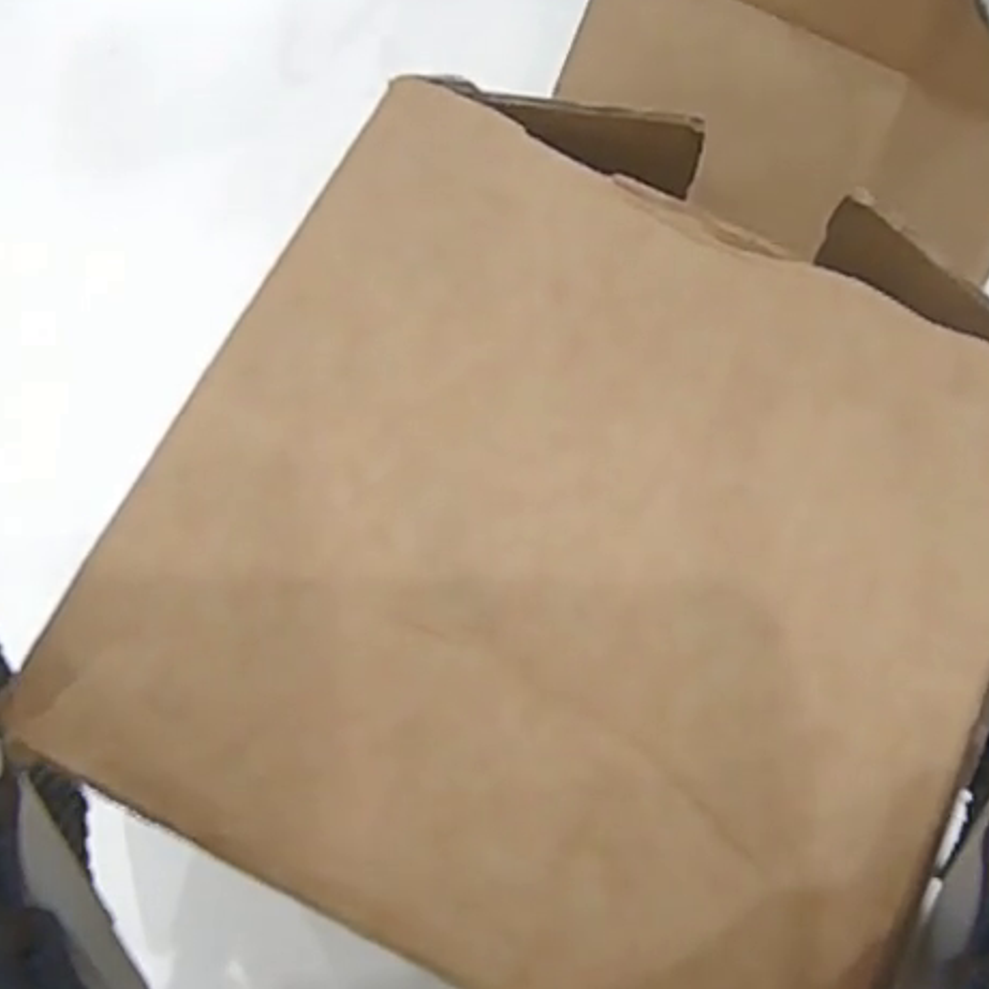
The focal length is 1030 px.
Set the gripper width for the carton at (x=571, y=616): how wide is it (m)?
0.080 meters
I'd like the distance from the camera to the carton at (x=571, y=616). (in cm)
9.4 centimeters
